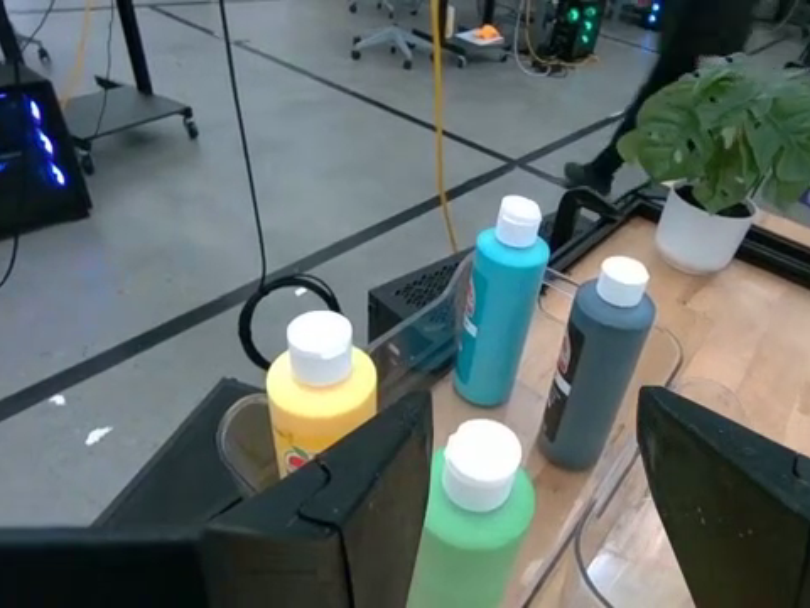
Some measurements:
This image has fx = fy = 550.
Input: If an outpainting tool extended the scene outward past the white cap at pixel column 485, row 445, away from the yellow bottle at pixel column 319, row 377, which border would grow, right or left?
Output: right
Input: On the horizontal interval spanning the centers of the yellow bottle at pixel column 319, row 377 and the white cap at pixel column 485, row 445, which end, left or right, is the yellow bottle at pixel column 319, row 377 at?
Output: left
